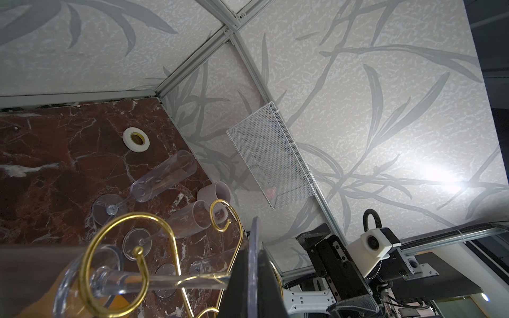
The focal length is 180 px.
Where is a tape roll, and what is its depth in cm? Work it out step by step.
Pixel: (135, 138)
Opposite edges: (128, 147), (143, 131)
Size in pixels = √((143 - 128)² + (147 - 131)²) = 22 px
Physical size ≈ 6.8 cm
Distance from the camera = focal length · physical size / size in pixels = 180 · 6.8 / 22 = 55.6 cm
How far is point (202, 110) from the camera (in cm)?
74.7
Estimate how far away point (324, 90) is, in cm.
62.9
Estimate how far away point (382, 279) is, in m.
0.34
